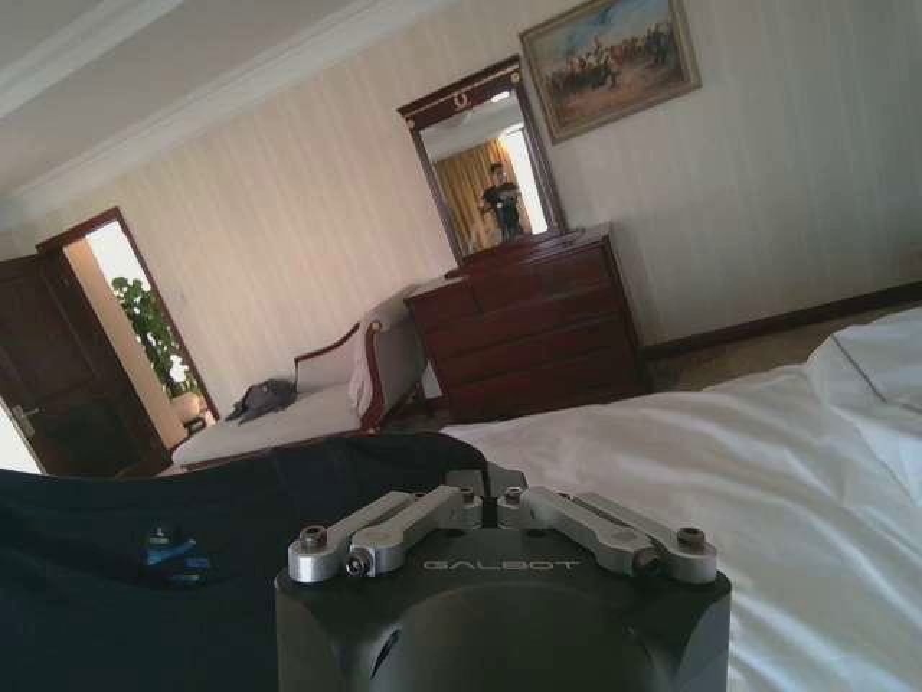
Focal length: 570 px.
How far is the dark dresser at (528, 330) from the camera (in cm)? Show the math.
Actual span ≈ 112.8 cm
Endpoints: (427, 354), (628, 307)
Span in pixels = √((628 - 427)² + (354 - 307)²) = 206 px
Depth = focal length · actual span / span in pixels = 570 · 112.8 / 206 = 312.1 cm
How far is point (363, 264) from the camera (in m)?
3.715
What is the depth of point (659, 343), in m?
3.371
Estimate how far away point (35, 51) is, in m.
2.717
